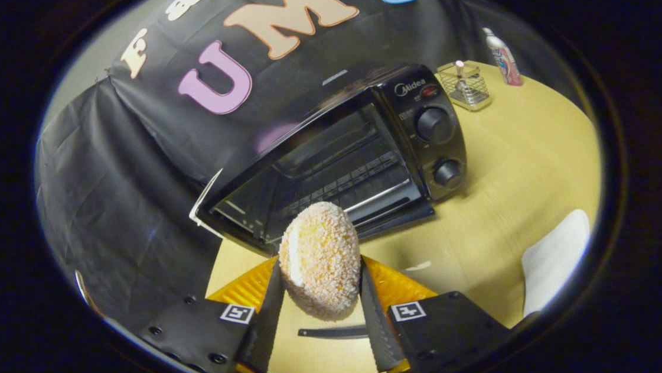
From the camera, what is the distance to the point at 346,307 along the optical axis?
0.097 metres

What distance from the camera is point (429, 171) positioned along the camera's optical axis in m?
0.182

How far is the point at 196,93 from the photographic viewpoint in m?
0.545

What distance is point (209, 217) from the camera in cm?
21.7

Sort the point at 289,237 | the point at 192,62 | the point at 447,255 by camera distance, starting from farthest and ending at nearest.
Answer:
1. the point at 192,62
2. the point at 447,255
3. the point at 289,237

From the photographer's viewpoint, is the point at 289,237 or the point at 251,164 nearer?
the point at 289,237

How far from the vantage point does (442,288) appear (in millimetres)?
154

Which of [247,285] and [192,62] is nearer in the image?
[247,285]

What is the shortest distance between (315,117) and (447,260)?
218 millimetres

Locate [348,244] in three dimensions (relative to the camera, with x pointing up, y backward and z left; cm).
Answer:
(-4.1, -11.6, -1.1)

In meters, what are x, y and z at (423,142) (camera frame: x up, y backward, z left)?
(0.046, -0.160, -0.085)

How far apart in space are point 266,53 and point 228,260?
724mm

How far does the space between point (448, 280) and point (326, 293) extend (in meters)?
0.149

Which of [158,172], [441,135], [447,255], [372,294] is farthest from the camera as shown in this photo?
[158,172]

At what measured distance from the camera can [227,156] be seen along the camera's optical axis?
2.573 feet

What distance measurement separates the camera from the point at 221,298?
7.2 centimetres

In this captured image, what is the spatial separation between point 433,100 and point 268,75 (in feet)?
1.997

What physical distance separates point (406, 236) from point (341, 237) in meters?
0.144

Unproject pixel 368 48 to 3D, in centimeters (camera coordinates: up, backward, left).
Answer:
(50.8, -46.2, -12.9)

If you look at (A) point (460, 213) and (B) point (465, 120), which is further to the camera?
(B) point (465, 120)

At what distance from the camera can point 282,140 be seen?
0.167 meters

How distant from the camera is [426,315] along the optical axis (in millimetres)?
55

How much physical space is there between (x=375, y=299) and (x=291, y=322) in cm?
21.7
